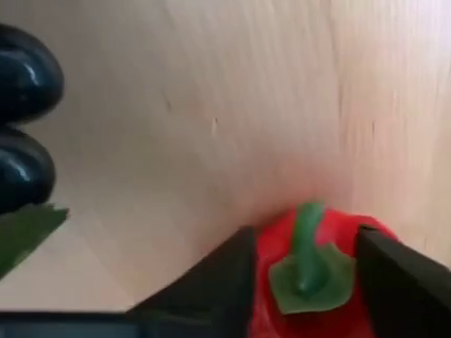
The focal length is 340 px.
In camera coordinates, the red pepper seen at 312,288 has a depth of ten centimetres.
